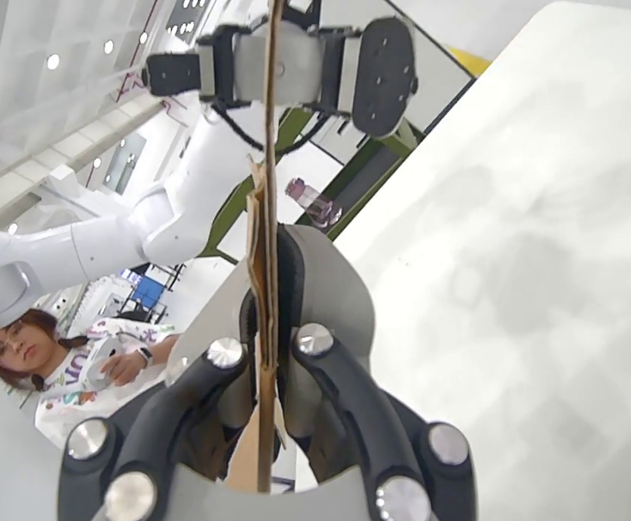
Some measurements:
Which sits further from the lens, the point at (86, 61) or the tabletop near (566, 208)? the point at (86, 61)
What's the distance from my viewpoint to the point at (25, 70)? 4309mm
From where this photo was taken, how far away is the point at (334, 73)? 210mm
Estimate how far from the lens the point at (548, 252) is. 318mm
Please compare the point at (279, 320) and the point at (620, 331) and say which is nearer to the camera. the point at (279, 320)
